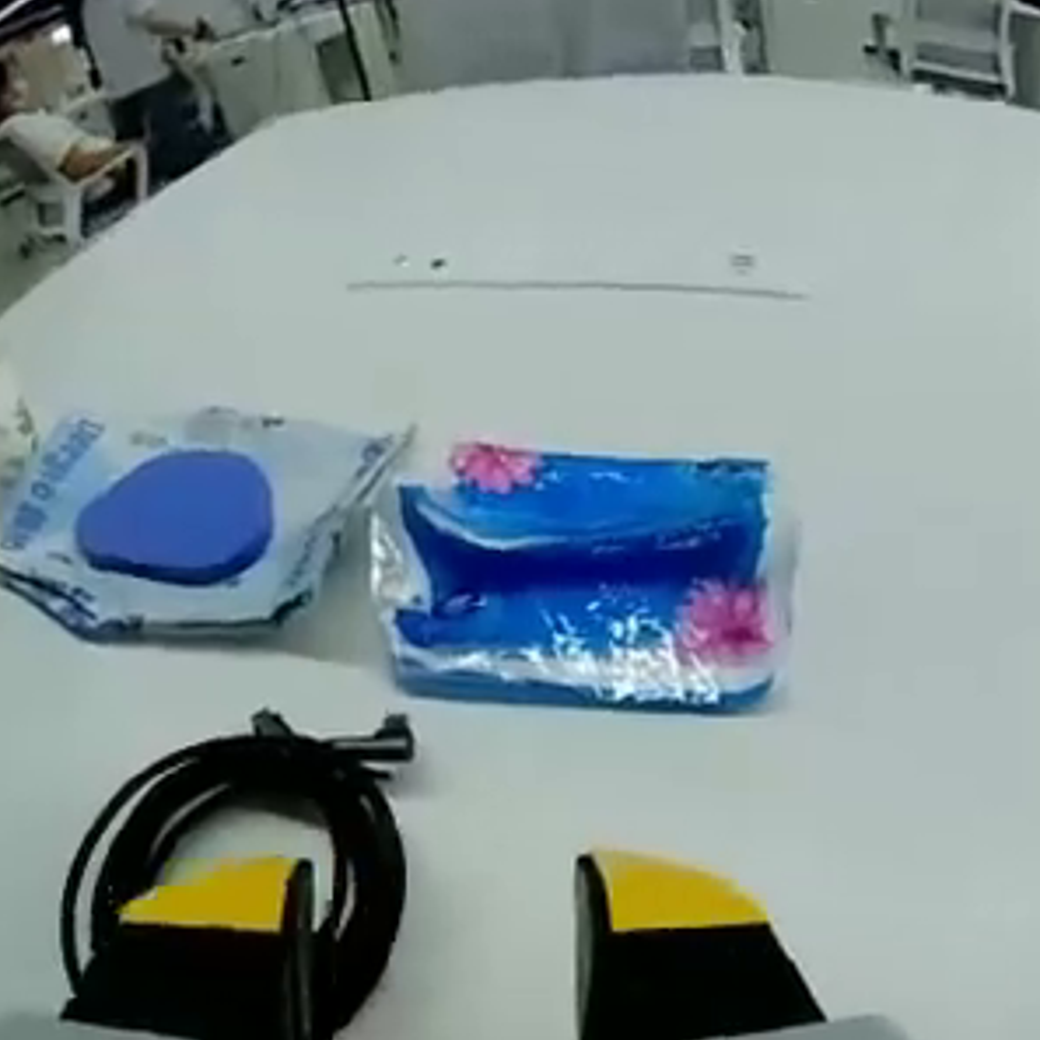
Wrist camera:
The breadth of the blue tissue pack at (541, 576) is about 0.139m.
